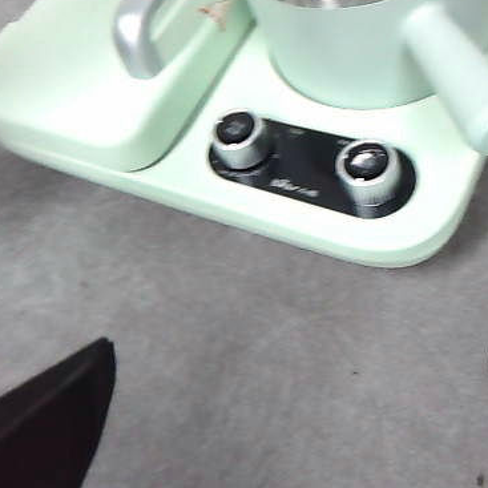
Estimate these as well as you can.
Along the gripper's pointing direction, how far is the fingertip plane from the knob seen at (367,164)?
about 0.209 m
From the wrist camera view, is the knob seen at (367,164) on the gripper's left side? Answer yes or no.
no
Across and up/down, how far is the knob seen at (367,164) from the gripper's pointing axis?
0.036 m to the right, then 0.021 m down
